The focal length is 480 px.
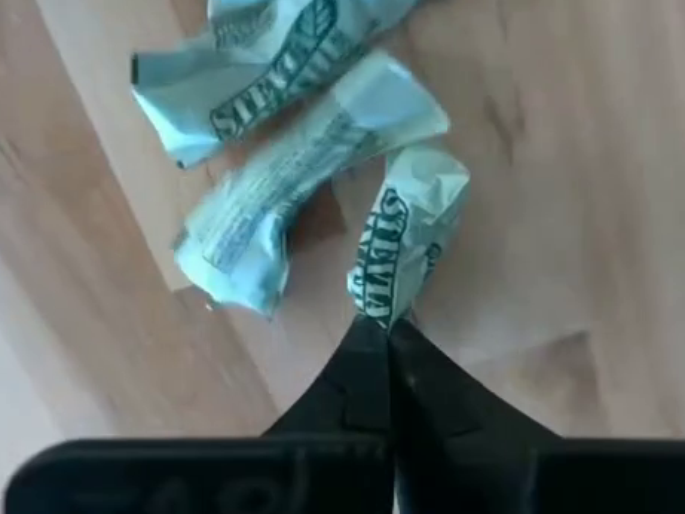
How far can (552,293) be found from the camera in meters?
0.105

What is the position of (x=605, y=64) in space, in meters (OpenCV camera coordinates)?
(0.051, -0.037, 0.093)

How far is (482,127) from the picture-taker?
9.7cm

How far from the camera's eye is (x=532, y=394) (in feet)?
0.368

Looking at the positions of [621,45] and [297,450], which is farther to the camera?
[621,45]

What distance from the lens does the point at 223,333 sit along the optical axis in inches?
4.38

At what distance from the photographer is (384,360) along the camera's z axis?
8.4cm

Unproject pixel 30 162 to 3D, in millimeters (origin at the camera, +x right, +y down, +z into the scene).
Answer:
(-67, -20, 102)

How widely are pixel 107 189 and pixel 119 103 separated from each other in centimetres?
1.8

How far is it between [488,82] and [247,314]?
0.071 metres

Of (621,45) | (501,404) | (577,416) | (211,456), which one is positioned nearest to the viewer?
(211,456)

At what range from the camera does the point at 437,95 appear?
95mm

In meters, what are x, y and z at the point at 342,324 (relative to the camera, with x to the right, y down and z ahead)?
(0.000, 0.015, 0.109)

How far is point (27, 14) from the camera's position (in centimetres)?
9.4

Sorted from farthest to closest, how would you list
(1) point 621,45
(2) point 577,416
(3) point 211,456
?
(2) point 577,416, (1) point 621,45, (3) point 211,456

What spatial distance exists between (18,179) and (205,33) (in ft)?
0.171

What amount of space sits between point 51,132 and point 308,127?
0.181ft

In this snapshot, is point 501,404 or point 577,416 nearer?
point 501,404

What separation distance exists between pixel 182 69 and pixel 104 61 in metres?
0.019

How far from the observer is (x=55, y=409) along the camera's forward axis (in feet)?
0.389

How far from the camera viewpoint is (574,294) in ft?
0.345

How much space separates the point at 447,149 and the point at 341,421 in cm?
6.0

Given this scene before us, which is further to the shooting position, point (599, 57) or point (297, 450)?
point (599, 57)
